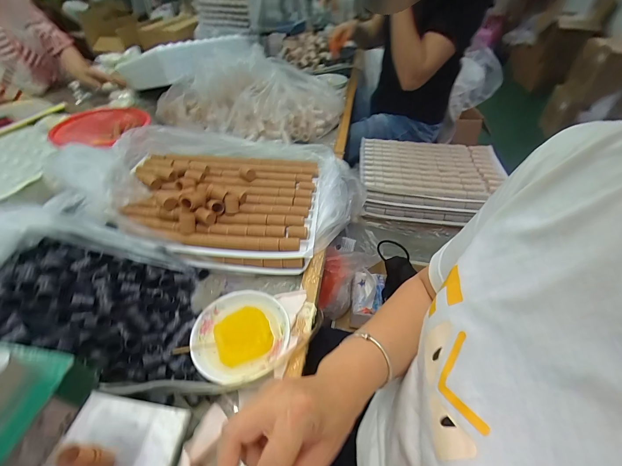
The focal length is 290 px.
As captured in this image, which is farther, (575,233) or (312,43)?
(312,43)

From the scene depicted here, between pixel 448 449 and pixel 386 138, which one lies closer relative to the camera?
pixel 448 449

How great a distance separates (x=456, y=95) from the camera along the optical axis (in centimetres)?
148.0

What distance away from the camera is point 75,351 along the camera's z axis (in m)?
0.358

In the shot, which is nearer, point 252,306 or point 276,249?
point 252,306

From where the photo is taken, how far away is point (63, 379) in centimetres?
18.4

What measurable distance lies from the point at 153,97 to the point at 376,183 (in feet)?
2.661

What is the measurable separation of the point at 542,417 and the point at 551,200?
0.144 meters

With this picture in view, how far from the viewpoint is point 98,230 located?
44.1 cm

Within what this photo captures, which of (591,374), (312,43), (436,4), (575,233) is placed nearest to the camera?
(591,374)

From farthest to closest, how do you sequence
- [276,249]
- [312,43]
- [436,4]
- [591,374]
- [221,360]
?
[312,43], [436,4], [276,249], [221,360], [591,374]

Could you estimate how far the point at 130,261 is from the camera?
44.6cm

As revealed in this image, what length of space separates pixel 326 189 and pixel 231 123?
442 millimetres

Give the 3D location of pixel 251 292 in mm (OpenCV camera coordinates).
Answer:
(-92, 93, 460)

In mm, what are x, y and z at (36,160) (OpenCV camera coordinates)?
(-706, -187, 755)

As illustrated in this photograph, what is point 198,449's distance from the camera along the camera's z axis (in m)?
0.316

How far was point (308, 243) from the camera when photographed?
20.46 inches

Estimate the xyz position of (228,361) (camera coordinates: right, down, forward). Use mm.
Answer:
(-110, 171, 391)

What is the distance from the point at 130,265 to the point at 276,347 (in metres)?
0.255

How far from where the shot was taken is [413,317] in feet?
1.103

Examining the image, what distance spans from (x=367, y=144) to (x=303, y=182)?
496 millimetres

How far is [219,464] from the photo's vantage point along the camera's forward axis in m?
0.202

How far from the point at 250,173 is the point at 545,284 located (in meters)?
0.548
